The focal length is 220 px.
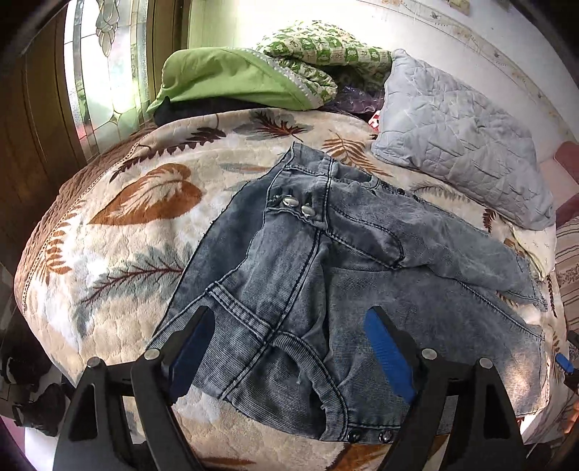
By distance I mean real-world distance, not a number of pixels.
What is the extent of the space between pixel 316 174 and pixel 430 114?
36.7cm

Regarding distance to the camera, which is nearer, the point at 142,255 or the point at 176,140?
the point at 142,255

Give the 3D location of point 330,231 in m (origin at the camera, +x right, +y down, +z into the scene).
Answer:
(0.040, -0.017, 0.213)

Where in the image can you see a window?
[108,65]

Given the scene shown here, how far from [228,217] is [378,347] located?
190mm

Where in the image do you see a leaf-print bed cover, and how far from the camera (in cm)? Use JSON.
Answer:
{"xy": [138, 224], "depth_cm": 21.2}

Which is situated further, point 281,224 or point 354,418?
point 281,224

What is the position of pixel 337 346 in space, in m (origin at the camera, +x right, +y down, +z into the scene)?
(0.035, 0.069, 0.145)

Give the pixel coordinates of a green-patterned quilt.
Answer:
[318, 46]

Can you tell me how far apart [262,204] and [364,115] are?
52.8 centimetres

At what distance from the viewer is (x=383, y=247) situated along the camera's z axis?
0.683 ft

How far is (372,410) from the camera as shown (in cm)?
11.7

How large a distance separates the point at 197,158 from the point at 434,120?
1.637 feet

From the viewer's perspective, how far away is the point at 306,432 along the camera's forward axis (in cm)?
11.6

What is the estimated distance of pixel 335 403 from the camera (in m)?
0.118

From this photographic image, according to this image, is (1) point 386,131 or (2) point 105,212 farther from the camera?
(1) point 386,131

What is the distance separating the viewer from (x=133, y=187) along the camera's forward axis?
0.792 ft

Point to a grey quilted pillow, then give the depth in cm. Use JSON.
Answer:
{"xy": [459, 134], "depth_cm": 34.7}

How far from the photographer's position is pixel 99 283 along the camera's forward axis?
16.6cm

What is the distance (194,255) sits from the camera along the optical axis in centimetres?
20.2

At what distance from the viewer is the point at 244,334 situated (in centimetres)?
14.8
